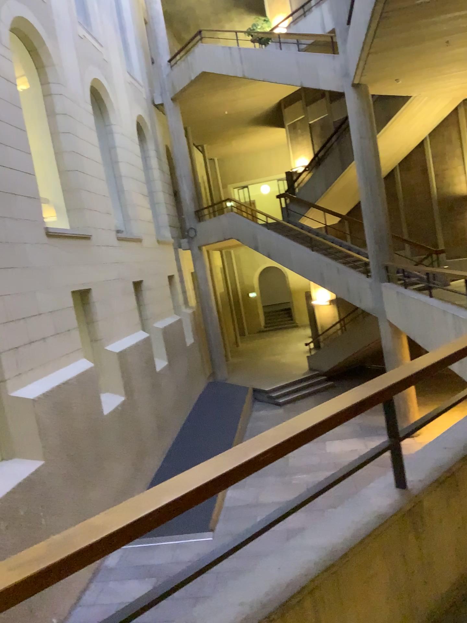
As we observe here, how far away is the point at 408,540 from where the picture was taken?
1.95 meters

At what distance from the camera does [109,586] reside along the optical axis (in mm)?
1293

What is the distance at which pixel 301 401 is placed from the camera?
190 cm

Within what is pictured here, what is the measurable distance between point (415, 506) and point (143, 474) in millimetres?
1151

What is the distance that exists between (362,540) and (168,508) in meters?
0.84

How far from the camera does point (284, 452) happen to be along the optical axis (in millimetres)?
1599

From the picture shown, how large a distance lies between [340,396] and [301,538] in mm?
510

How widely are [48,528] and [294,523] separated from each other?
945 mm

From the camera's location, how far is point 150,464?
1469 millimetres

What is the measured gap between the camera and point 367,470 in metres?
2.03

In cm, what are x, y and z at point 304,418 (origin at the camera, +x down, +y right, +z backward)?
(37, 23, -170)

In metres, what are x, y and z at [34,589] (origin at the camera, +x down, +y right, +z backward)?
(0.59, -0.41, -1.08)

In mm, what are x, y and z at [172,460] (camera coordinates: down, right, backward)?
(451, -174, -1505)

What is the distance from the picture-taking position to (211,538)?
147 cm

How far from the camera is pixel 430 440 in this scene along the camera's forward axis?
239 centimetres

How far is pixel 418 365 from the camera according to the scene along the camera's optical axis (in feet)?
6.94
